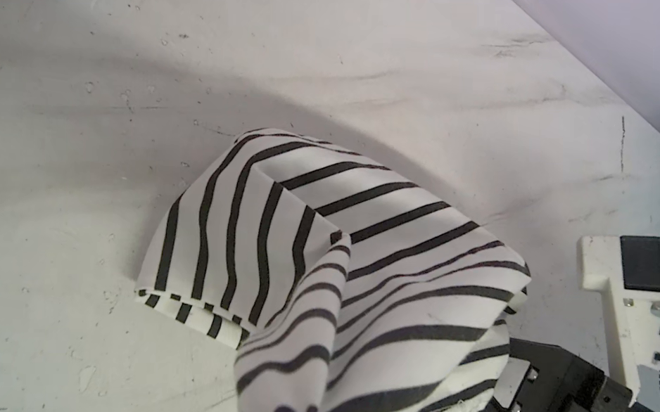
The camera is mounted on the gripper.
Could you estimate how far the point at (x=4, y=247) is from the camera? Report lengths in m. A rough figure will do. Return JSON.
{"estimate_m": 0.22}
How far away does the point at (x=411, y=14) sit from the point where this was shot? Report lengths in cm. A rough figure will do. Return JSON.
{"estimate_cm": 41}
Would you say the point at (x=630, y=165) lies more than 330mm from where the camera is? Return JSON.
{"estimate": true}
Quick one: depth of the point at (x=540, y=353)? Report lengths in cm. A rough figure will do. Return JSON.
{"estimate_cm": 28}
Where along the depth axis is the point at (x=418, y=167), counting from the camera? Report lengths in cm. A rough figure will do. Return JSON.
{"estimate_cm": 38}
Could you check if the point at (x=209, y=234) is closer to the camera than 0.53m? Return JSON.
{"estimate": true}
